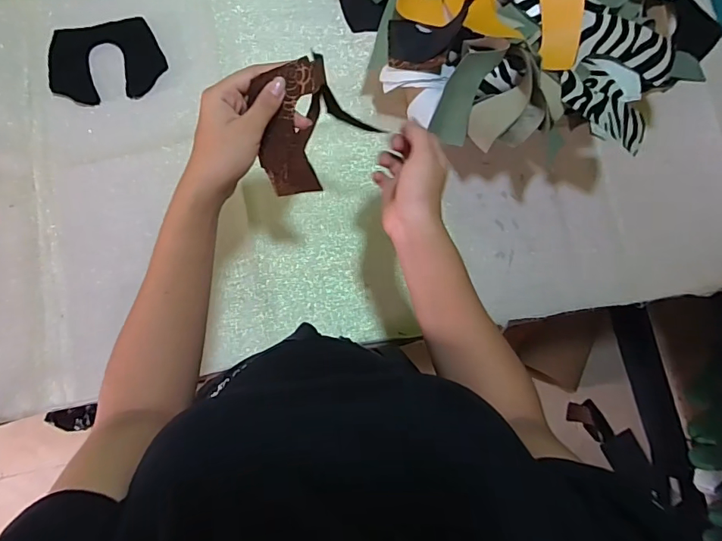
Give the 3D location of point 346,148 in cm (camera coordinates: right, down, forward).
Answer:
(-2.2, -17.3, 64.4)

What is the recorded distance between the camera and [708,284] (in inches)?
28.16

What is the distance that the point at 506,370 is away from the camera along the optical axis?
1.383 feet

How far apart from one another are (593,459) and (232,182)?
1.44 meters

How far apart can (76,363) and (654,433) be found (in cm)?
151.4

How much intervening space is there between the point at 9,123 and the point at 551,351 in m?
1.38

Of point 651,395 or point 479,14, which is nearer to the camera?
point 479,14

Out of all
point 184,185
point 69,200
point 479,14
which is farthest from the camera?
point 69,200

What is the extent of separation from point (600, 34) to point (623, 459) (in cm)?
127.1

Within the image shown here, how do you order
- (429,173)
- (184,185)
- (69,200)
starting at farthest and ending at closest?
(69,200), (429,173), (184,185)

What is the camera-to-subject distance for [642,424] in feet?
4.74

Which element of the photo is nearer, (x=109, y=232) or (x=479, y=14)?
(x=479, y=14)

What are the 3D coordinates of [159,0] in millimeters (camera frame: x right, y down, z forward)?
(-302, -404, 646)

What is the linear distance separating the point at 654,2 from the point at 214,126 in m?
0.63

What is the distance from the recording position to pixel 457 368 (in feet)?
1.42

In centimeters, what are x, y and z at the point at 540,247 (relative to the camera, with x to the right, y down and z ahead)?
(25.1, -3.5, 67.8)

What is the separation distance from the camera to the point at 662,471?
4.622 ft

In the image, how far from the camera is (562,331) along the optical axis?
136.3 cm

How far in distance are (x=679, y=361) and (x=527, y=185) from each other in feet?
2.71

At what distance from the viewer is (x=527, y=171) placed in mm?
687

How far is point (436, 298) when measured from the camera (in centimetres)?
42.1

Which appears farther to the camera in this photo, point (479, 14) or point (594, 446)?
point (594, 446)

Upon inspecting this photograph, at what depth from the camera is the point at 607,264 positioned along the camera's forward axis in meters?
0.70
